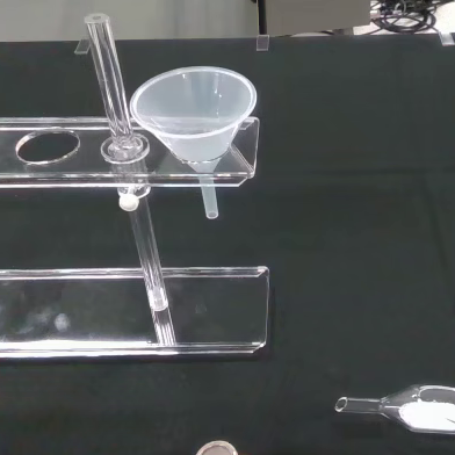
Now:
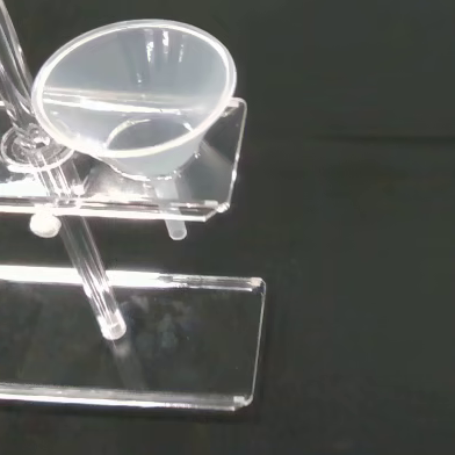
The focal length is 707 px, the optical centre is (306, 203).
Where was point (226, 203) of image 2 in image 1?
[253, 172]
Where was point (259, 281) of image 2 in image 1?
[264, 268]
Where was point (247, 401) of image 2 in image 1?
[262, 344]
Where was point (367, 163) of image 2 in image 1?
[339, 189]
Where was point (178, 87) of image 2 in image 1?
[214, 109]
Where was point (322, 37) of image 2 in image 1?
[298, 105]
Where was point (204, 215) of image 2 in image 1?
[238, 182]
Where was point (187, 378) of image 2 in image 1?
[215, 334]
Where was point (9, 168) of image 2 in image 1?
[108, 161]
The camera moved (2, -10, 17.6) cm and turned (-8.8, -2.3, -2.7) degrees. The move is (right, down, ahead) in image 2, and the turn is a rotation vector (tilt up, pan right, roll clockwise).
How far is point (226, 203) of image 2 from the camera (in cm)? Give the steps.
In image 1: (253, 172)
Lens distortion: small
Corrected for the turn = (253, 172) rotated by (8.8, 2.3, 2.7) degrees = (285, 60)
Shift in y = 60 − 203 = -143 px
Pixels from centre = 60 − 203 = -143 px
Depth = (focal length × move down − pixels from centre × move ahead) ÷ shift = (707 × (-10) − (-143) × 17.6) ÷ (-143) = (-7070 − (-2516.8)) ÷ (-143) = -4553.2 ÷ (-143) = 31.8 cm
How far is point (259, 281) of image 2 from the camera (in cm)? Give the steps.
In image 1: (264, 268)
Lens distortion: small
Corrected for the turn = (264, 268) rotated by (8.8, 2.3, 2.7) degrees = (292, 158)
Shift in y = 158 − 281 = -123 px
Pixels from centre = 158 − 203 = -45 px
Depth = (focal length × move down − pixels from centre × move ahead) ÷ shift = (707 × (-10) − (-45) × 17.6) ÷ (-123) = (-7070 − (-792)) ÷ (-123) = -6278 ÷ (-123) = 51.0 cm
